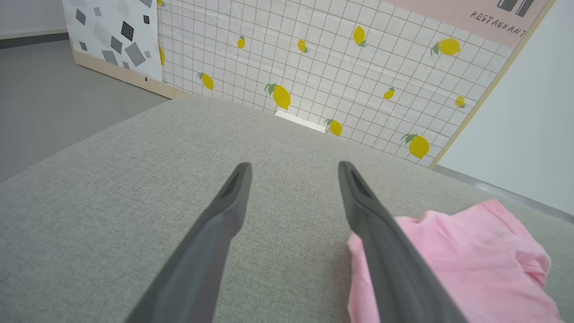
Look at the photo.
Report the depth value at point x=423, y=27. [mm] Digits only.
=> 668
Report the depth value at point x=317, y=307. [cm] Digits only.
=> 16.1
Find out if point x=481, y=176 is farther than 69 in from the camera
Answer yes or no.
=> no
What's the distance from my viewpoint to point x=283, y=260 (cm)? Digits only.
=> 18.4
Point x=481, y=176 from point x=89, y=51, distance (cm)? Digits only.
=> 199.2
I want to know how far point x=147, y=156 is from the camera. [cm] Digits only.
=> 25.2
